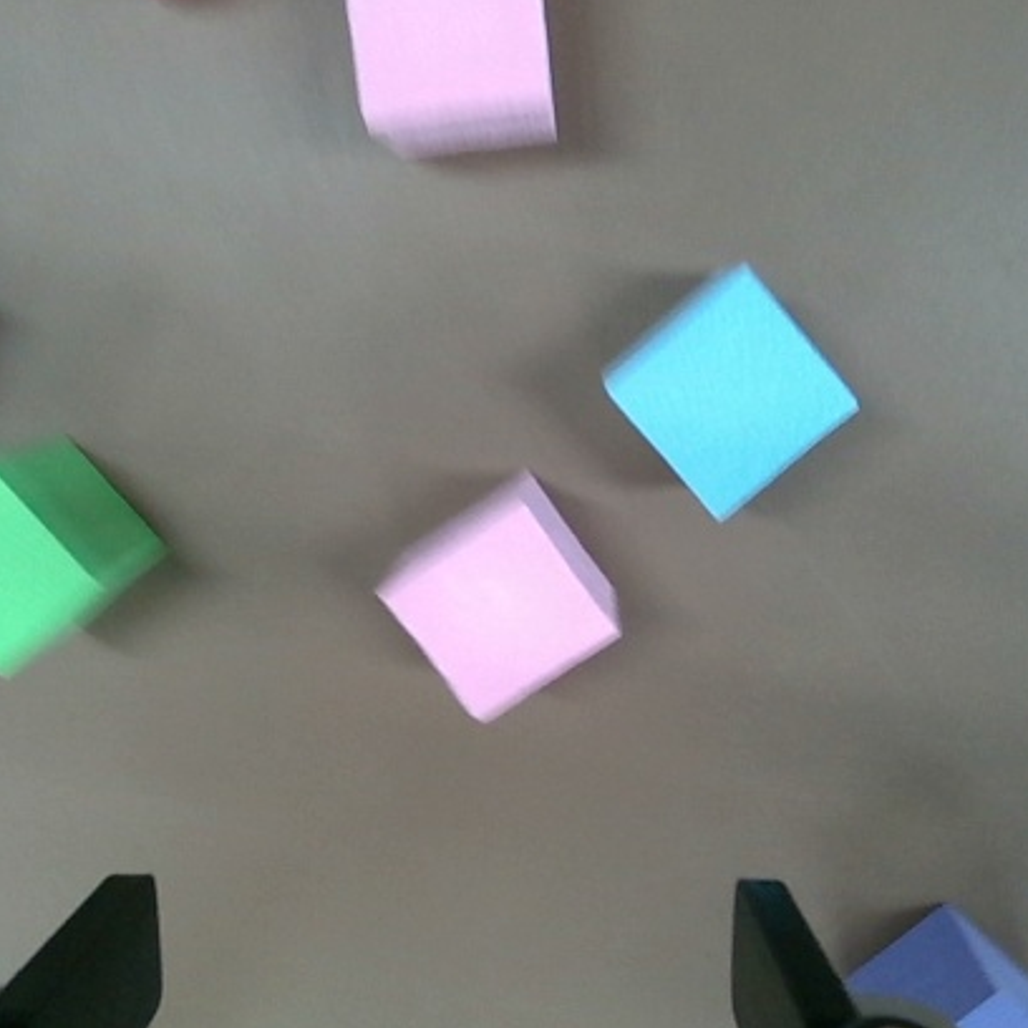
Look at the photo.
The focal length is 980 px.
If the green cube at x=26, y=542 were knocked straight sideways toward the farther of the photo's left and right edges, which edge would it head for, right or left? right
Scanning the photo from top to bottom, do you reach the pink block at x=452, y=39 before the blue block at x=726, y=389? yes
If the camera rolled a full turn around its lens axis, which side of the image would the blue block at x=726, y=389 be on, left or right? right
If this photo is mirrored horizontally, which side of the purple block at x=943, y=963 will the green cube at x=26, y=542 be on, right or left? right
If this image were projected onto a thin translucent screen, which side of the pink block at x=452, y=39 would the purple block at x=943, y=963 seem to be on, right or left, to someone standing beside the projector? right
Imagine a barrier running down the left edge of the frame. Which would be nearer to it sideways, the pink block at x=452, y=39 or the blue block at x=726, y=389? the pink block
